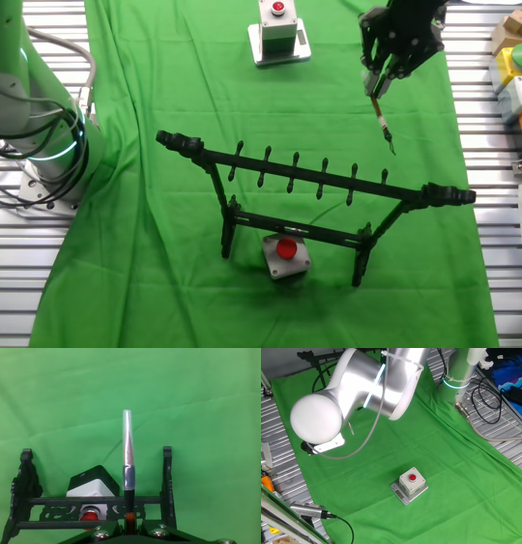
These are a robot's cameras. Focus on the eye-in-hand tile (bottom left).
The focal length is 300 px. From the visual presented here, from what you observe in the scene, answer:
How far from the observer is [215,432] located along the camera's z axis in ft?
1.633

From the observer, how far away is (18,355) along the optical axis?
420 mm

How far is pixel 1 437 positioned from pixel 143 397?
24.7cm

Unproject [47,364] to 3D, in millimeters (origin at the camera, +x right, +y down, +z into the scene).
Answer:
(-118, -116, 427)

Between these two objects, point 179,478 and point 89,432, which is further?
point 179,478

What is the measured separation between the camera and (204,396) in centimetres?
45.6

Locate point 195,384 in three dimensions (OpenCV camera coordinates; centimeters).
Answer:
(9.7, -9.2, 44.4)

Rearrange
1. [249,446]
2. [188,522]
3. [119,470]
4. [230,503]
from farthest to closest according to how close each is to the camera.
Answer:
[188,522] > [230,503] > [119,470] > [249,446]

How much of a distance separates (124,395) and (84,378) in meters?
0.065

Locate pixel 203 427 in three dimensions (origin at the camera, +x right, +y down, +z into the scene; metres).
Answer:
(0.121, -0.030, 0.492)

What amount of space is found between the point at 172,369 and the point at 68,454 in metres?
0.232

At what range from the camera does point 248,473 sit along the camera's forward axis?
0.551m

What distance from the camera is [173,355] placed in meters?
0.417

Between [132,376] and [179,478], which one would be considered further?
[179,478]

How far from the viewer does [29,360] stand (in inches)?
16.69

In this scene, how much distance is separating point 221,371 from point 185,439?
0.129 metres

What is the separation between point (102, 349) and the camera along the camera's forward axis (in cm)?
41.4

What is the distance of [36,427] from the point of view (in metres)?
0.493

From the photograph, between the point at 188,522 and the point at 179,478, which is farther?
the point at 188,522

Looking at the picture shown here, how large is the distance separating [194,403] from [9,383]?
0.280 m

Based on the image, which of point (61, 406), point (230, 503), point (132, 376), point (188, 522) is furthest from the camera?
point (188, 522)

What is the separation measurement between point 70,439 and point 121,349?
0.584ft

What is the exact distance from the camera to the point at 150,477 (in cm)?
56.1
